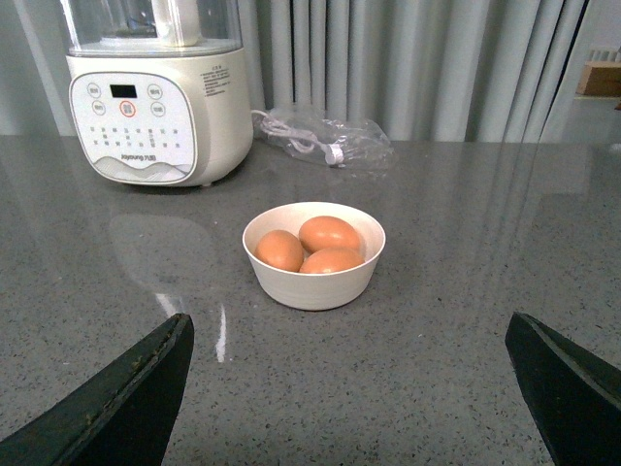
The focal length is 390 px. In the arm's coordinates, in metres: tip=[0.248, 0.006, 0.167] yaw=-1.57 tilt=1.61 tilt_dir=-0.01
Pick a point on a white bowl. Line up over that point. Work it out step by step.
White bowl: at (309, 291)
Where the gripper would land: below the image
Error right in the image ≈ -0.012 m
Error up in the image ≈ 0.164 m
Image right, in the arm's axes = (cos(yaw), sin(yaw)) = (cos(-1.57), sin(-1.57)) = (0.001, -1.000)
Image up, in the arm's axes = (-sin(yaw), cos(yaw)) = (1.000, 0.001)
Move = error right × image right + error up × image up = -0.012 × (0.001, -1.000) + 0.164 × (1.000, 0.001) = (0.164, 0.012) m
Goal = tip + move = (0.248, 0.006) + (0.164, 0.012) = (0.412, 0.018) m
Distance to move = √(0.164² + 0.012²) = 0.164 m
Lined up to begin with (within 0.02 m)? 0.164 ≥ 0.02, so no
